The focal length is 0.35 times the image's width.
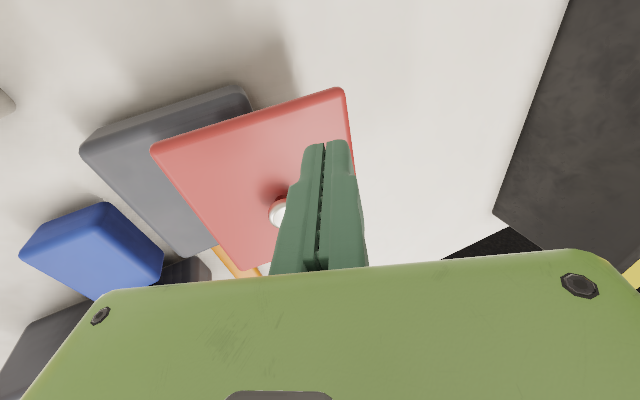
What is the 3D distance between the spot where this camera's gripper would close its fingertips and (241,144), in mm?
67

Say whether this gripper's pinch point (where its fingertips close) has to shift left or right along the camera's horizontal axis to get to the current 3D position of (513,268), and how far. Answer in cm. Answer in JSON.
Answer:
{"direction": "right", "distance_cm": 2.7}

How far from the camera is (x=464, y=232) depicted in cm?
57.1

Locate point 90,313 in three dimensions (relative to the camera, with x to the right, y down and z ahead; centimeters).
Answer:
(-5.5, 2.7, 5.8)

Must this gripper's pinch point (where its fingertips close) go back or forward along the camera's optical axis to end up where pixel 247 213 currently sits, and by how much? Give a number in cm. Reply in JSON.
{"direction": "forward", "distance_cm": 6.4}

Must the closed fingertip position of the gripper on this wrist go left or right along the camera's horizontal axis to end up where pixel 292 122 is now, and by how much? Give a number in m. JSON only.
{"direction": "left", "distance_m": 0.025}

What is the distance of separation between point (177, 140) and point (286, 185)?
0.270 feet

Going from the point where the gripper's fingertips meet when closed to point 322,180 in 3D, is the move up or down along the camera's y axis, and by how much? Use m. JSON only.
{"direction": "down", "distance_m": 0.025}

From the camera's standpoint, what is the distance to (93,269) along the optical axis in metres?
0.242

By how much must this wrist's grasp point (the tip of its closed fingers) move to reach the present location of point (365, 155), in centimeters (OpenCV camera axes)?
(5.7, -2.8, 19.5)

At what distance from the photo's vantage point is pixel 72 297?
303mm

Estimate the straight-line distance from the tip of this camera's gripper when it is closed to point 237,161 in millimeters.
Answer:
74

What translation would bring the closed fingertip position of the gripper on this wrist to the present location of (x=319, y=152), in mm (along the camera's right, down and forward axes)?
(-6, 11, -28)

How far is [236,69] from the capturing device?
0.741ft

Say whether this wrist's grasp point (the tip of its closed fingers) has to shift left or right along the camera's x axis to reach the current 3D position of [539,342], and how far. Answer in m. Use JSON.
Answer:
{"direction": "right", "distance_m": 0.024}

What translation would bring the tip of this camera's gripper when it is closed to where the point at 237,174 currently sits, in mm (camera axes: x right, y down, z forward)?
(-68, 15, 40)

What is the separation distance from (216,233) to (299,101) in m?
0.131

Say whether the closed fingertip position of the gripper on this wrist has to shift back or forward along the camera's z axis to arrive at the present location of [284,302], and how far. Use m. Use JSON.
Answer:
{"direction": "back", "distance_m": 0.095}

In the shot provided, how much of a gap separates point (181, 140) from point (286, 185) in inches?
3.16

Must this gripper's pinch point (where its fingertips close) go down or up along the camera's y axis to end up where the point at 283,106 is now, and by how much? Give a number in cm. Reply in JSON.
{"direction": "up", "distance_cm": 3.0}
